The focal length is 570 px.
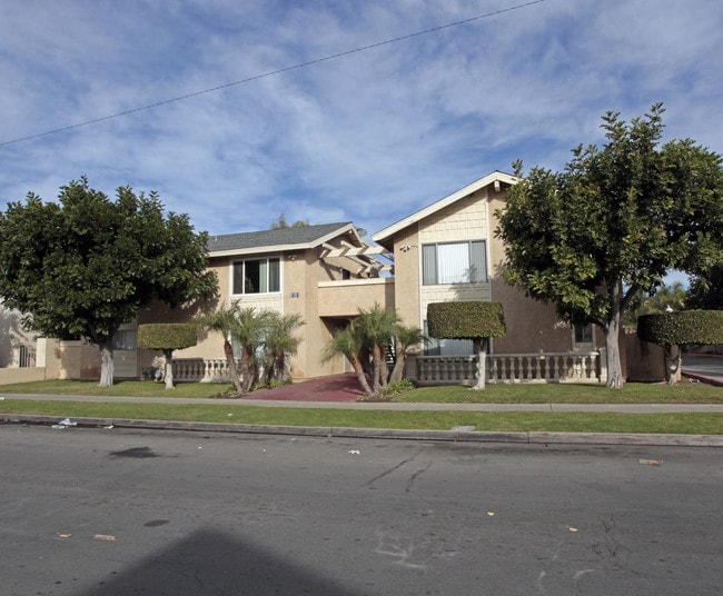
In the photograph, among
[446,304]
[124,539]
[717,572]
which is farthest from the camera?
[446,304]

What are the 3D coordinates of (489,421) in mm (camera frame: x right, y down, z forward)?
(2526, 2439, 11234)

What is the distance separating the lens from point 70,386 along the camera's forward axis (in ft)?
72.0

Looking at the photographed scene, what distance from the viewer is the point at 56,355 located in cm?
2675

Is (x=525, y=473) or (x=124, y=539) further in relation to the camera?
(x=525, y=473)

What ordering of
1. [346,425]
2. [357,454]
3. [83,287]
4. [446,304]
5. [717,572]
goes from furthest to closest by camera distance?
[83,287] → [446,304] → [346,425] → [357,454] → [717,572]

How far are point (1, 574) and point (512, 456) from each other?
663 cm

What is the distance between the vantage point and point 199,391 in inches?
758

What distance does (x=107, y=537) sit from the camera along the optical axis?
16.9ft

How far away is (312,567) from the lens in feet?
14.3

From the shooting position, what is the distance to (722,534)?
4934 mm

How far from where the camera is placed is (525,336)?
62.0ft

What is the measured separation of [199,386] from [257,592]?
59.2 ft

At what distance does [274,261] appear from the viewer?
2269 cm

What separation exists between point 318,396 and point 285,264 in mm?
7114

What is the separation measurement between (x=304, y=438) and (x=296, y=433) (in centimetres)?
52

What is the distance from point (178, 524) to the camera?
5.52 metres

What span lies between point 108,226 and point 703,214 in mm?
18146

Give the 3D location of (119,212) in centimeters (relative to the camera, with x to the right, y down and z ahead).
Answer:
(-865, -304, 2042)

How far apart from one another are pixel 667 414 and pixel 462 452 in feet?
16.1

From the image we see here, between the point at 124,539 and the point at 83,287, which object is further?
the point at 83,287

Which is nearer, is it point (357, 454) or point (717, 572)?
point (717, 572)

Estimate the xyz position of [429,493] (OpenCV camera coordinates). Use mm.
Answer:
(782, 2233, 6535)
